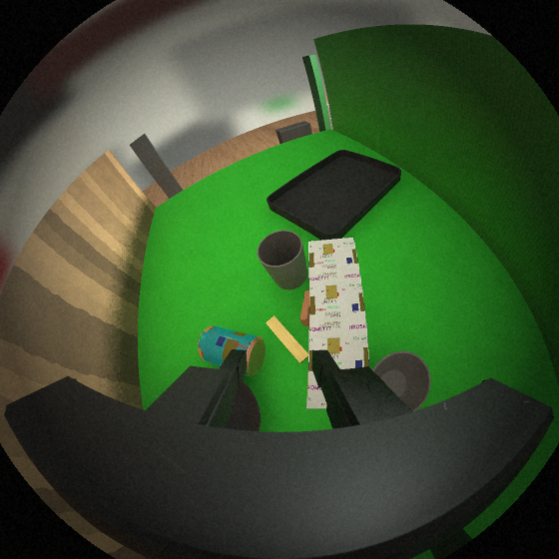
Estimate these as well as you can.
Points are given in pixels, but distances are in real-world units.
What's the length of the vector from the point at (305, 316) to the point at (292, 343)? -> 2 inches
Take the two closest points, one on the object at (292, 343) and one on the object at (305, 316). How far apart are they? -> 1 inch
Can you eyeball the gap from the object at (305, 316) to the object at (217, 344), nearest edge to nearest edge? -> 3 inches
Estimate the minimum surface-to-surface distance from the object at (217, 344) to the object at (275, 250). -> 4 inches
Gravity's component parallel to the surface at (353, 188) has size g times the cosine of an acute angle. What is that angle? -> 90 degrees
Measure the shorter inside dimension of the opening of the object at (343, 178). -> 10 inches
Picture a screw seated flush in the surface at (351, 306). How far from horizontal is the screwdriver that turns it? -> 90 degrees
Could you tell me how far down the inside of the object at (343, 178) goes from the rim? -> 1 inch
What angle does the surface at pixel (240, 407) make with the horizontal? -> 1 degree
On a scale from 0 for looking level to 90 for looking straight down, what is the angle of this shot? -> 56 degrees
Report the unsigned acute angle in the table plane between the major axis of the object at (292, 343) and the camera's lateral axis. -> 51 degrees
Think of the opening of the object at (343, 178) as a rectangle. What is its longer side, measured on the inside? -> 15 inches
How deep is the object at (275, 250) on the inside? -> 4 inches
